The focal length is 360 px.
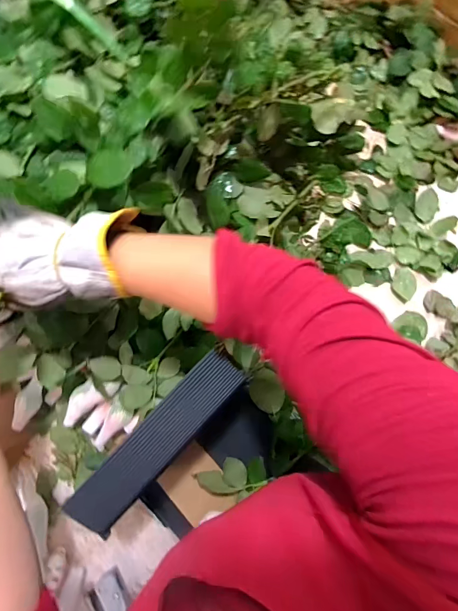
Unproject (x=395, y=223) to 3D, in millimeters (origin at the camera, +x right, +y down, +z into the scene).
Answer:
(316, -156, 689)

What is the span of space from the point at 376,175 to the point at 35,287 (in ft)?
2.169

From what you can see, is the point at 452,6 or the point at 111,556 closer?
the point at 111,556

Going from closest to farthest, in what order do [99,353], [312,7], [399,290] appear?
[99,353] < [399,290] < [312,7]

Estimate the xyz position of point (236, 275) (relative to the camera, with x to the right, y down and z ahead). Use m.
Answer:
(0.006, -0.025, 0.303)

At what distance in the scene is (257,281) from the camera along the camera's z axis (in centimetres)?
30.0

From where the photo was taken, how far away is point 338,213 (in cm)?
68.8

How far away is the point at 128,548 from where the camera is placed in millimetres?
530

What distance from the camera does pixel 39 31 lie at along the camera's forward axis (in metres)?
0.557

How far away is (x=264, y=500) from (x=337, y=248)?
17.64 inches

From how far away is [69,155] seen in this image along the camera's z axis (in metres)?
0.560

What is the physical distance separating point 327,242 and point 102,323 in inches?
15.84

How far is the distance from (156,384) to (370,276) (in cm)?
42.2

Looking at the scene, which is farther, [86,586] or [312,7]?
[312,7]

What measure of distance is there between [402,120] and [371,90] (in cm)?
9.2

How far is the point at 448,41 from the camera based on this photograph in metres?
0.755

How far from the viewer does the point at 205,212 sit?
578mm

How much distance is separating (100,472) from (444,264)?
65.3 centimetres

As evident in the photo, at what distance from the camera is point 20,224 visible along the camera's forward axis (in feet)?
1.214

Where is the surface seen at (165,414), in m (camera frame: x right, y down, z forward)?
(-0.068, 0.117, 0.389)

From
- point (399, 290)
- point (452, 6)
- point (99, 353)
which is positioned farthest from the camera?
point (452, 6)

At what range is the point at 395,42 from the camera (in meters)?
0.762

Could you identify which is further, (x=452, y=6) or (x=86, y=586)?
(x=452, y=6)
